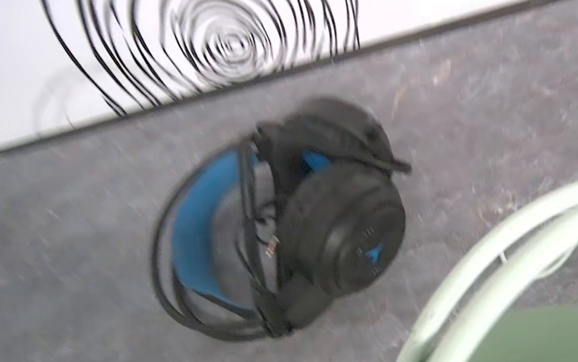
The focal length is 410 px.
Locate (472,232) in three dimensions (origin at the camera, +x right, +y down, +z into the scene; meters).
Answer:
(0.164, 0.042, 0.336)

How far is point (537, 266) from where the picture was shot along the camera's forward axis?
2.56 inches

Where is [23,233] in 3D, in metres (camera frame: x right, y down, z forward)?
(-0.256, 0.055, 0.483)

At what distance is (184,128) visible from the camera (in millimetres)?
501

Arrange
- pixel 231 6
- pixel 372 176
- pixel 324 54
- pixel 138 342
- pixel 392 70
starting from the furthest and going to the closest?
pixel 324 54, pixel 231 6, pixel 392 70, pixel 138 342, pixel 372 176

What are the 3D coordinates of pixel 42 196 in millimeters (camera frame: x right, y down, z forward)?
(-248, 21, 503)

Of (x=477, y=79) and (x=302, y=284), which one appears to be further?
(x=477, y=79)

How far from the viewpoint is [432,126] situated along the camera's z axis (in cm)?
40.7

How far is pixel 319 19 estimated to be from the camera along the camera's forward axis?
1.656 feet

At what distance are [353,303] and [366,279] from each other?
0.140 ft

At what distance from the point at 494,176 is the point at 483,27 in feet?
0.63

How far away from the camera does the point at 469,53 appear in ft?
1.45

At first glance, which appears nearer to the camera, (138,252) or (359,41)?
(138,252)

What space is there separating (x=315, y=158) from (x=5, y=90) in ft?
1.29

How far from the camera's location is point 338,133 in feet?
1.03

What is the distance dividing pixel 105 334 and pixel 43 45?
0.29 m

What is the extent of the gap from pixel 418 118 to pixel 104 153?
1.125ft

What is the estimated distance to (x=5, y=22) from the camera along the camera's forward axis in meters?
0.49

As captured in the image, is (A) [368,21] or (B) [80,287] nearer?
(B) [80,287]

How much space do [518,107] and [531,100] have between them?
0.055 ft

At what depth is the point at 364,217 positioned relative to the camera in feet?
0.92

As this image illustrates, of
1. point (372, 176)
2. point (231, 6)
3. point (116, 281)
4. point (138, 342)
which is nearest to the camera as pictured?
point (372, 176)

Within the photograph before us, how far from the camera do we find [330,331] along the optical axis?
331mm
